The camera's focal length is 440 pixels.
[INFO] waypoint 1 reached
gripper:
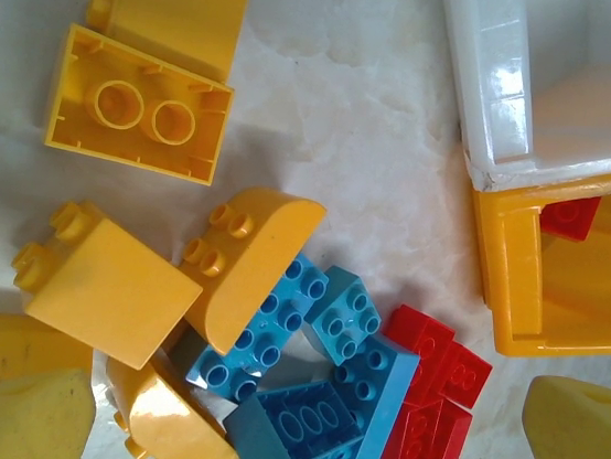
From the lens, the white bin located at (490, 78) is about 19.2cm away.
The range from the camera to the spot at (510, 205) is 22.1cm.
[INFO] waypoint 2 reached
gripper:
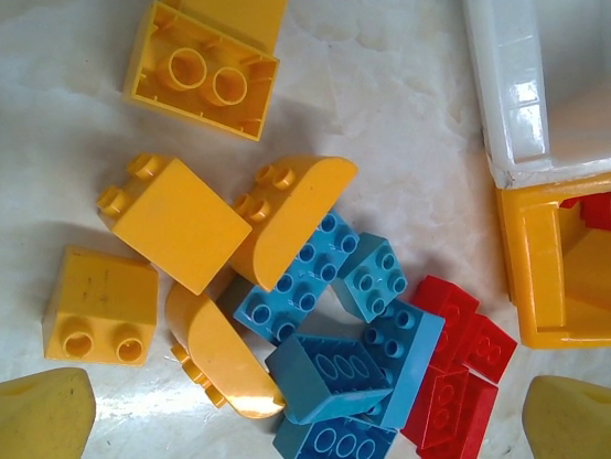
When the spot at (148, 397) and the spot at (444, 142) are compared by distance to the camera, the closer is the spot at (148, 397).
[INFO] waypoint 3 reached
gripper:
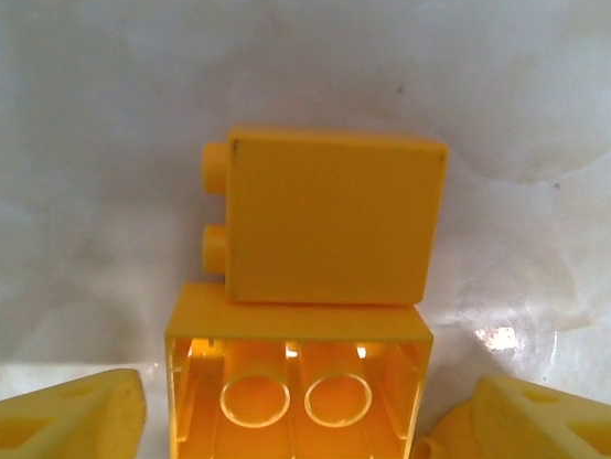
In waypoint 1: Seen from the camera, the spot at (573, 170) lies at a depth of 20.6cm.
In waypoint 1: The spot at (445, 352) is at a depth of 24.5cm.
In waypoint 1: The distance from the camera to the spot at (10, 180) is 12.8cm.
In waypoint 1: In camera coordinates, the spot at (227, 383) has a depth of 16.6cm.
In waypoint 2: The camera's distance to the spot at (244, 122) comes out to 16.7cm.
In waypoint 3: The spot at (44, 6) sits 7.6cm from the camera.
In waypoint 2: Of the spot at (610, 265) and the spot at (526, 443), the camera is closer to the spot at (610, 265).
